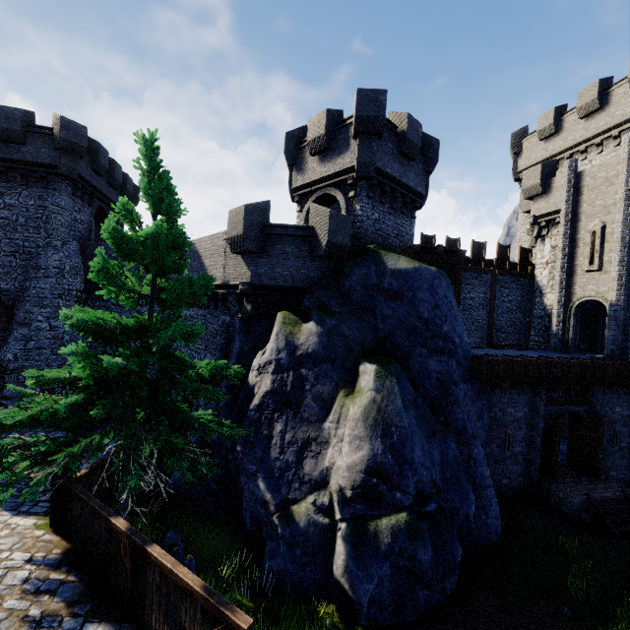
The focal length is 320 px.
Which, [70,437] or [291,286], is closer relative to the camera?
[70,437]

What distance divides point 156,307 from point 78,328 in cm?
1470

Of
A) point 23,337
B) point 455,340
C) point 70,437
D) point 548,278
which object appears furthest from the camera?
point 548,278

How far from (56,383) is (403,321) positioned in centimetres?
1065

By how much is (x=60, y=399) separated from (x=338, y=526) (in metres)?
8.35

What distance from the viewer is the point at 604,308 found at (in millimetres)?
18453

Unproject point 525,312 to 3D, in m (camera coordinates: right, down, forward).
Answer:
(14.49, -0.17, 21.72)

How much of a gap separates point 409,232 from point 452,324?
7076mm

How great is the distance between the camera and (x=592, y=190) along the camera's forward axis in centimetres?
1750

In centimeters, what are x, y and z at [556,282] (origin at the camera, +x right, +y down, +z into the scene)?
(1428, -195, 1861)

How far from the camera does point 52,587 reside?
19.9 ft

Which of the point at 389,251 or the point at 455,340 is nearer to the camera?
the point at 455,340

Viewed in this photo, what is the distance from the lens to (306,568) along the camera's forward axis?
848cm

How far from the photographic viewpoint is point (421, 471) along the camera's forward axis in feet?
29.2

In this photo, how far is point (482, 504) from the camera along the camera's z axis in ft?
34.7

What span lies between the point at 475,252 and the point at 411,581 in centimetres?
1975

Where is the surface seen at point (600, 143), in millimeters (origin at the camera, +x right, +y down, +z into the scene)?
(18851, -11324, 20766)

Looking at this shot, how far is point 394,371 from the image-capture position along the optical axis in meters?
10.1

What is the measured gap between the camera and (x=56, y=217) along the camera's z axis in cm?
1883

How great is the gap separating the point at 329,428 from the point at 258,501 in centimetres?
300

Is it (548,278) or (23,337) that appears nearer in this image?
(23,337)

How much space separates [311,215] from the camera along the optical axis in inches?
519

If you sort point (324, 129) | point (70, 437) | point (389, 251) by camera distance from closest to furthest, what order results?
point (70, 437), point (389, 251), point (324, 129)
